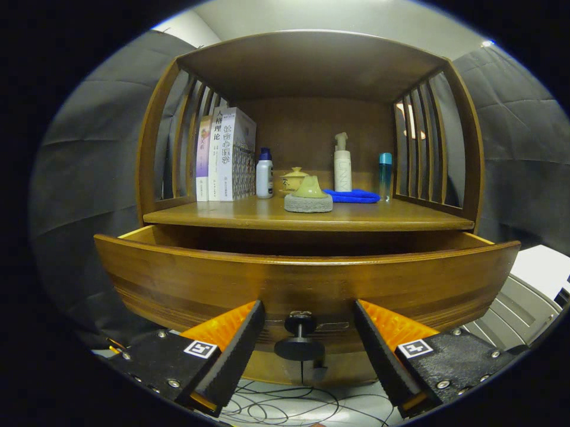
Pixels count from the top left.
[INFO] farther from viewpoint the wooden drawer near <303, 279> vs the blue cloth near <352, 196>: the blue cloth
[INFO] larger camera distance the surface at <316, 346> or the surface at <293, 159>: the surface at <293, 159>
[INFO] the surface at <354, 261>/the surface at <167, 232> farther from lens: the surface at <167, 232>
[INFO] depth order the surface at <363, 181> vs the surface at <350, 165> - farther: the surface at <363, 181>
[INFO] the surface at <325, 274> depth value: 5.1 inches
[INFO] distance the wooden drawer near <303, 279> to the blue cloth near <352, 196>: 12.4 inches
